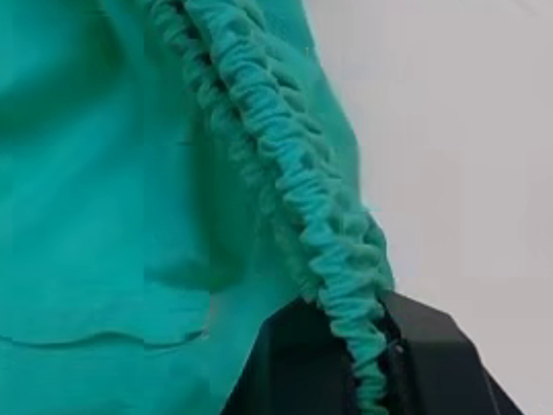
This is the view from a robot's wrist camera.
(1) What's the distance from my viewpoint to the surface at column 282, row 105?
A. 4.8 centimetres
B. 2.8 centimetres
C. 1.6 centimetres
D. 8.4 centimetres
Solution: D
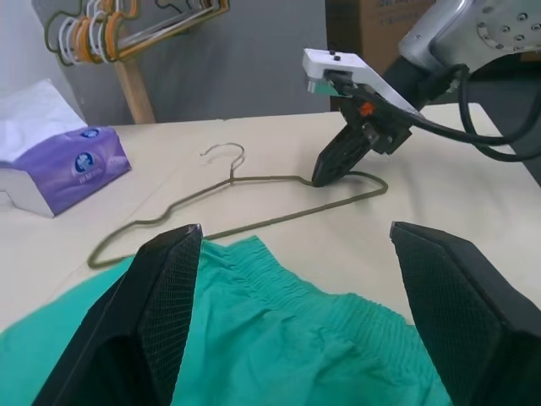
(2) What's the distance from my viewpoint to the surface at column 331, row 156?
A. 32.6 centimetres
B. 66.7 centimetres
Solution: A
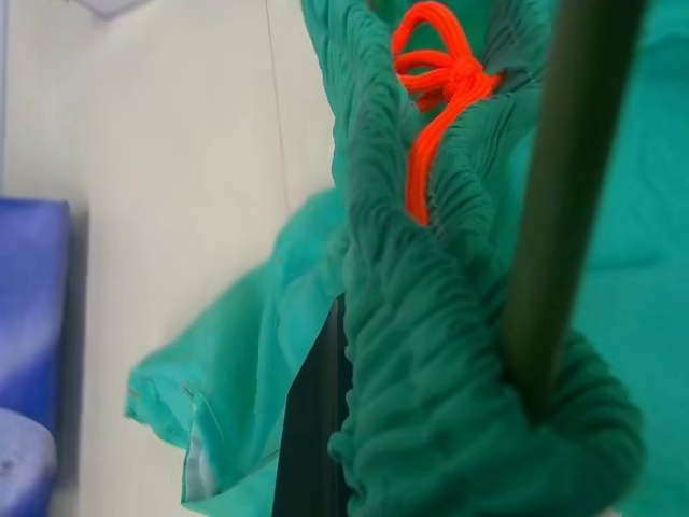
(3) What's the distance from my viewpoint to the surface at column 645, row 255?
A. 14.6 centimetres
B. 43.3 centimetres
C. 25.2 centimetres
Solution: A
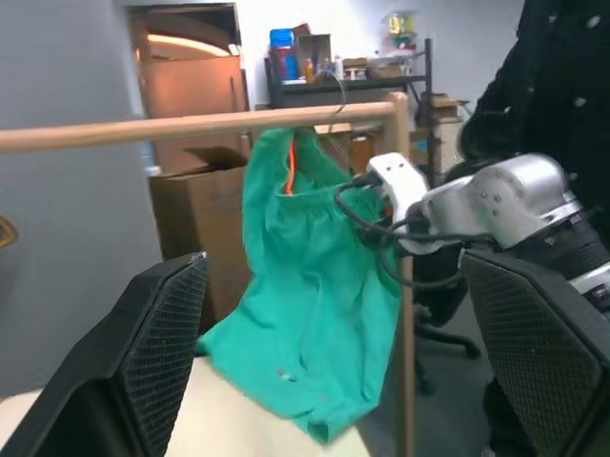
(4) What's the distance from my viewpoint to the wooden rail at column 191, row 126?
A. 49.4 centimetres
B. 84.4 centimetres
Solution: A
